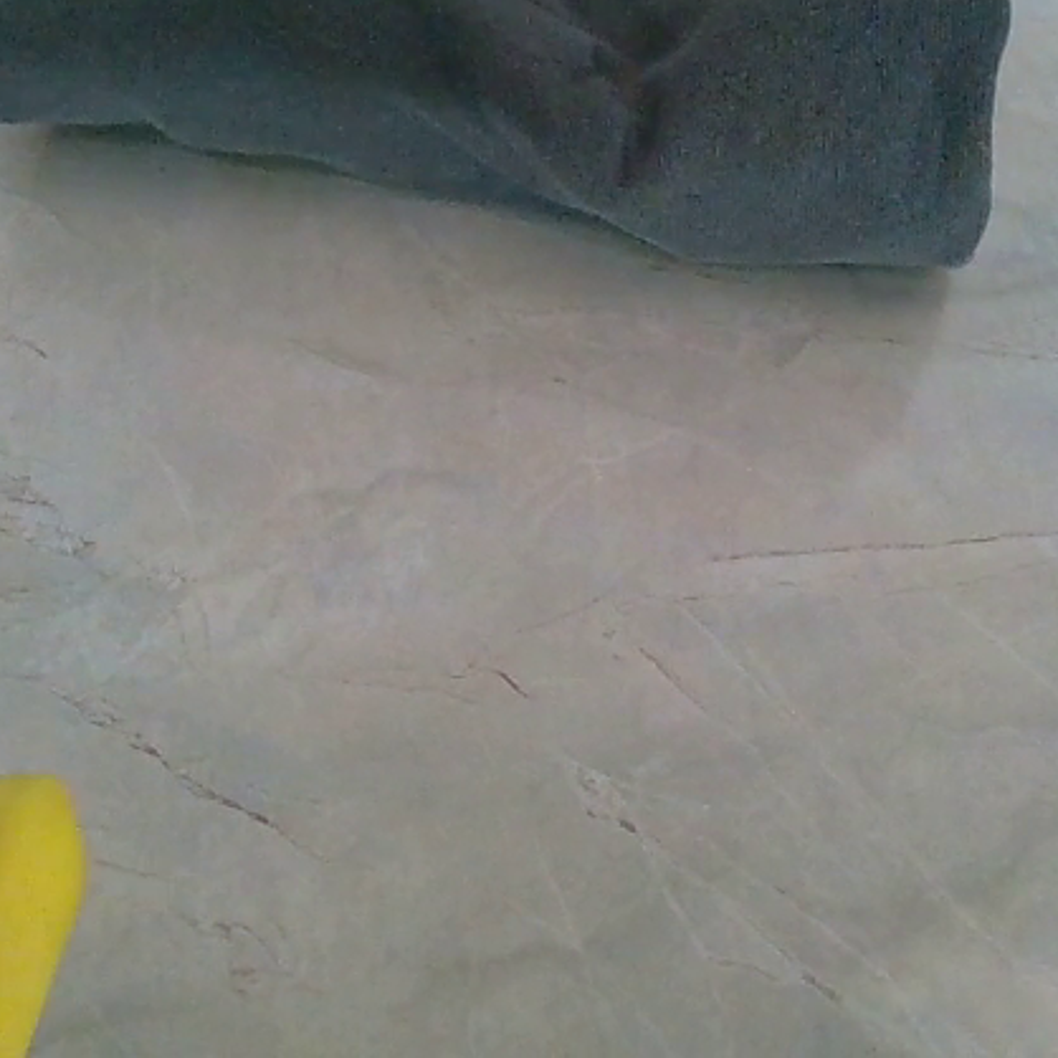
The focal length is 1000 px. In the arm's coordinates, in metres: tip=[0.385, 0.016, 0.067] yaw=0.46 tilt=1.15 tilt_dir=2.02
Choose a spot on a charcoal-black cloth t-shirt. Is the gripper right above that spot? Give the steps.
Charcoal-black cloth t-shirt: at (532, 18)
Spot straight below the gripper: (559, 959)
Offset right in the picture ≈ -0.007 m
Offset up in the picture ≈ 0.152 m
Picture right, in the arm's axes = (cos(yaw), sin(yaw)) = (cos(0.46), sin(0.46)) = (0.896, 0.444)
Picture up, in the arm's axes = (-sin(yaw), cos(yaw)) = (-0.444, 0.896)
Move = offset right × picture right + offset up × picture up = -0.007 × (0.896, 0.444) + 0.152 × (-0.444, 0.896) = (-0.074, 0.133) m
New position = tip + move = (0.385, 0.016) + (-0.074, 0.133) = (0.311, 0.149) m
Length of the move = √((-0.074)² + 0.133²) = 0.152 m
Lined up (within 0.02 m)? 0.152 ≥ 0.02, so no
